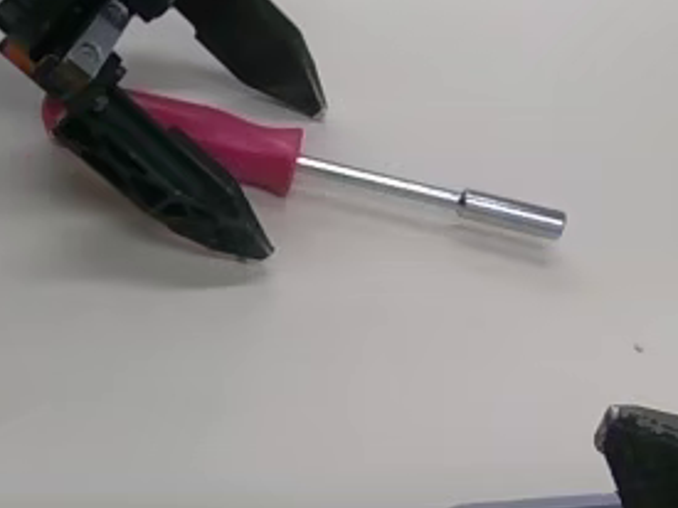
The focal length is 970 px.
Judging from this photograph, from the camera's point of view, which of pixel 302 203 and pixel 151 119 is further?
pixel 302 203

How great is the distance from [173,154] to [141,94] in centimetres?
5.0

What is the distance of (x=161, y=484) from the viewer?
0.812 ft

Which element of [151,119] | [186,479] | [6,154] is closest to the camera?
[186,479]

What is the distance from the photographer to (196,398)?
0.874 feet

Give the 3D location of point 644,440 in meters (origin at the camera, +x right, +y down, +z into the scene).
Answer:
(0.030, 0.019, 0.099)

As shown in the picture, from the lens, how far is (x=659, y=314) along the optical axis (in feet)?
1.058

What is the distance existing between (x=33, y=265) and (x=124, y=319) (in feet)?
0.112

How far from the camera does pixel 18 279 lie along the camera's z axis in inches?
11.01

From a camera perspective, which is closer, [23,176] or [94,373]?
[94,373]

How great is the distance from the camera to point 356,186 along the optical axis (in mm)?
331

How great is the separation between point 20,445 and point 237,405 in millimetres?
61

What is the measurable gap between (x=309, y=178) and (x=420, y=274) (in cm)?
5.1

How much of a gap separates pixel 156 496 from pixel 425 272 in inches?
4.57

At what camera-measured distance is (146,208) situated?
28.3cm

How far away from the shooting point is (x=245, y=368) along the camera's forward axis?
10.86 inches

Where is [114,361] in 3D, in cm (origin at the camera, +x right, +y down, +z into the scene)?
(-6.4, 3.1, 26.9)

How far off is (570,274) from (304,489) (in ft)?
0.402

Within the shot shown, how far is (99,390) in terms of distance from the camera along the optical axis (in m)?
0.262

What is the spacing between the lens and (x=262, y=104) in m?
0.349

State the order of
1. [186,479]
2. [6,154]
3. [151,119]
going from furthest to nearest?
[6,154] > [151,119] > [186,479]

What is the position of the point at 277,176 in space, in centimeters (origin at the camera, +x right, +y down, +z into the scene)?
(-2.1, -2.4, 31.5)

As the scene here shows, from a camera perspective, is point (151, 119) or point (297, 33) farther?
point (297, 33)
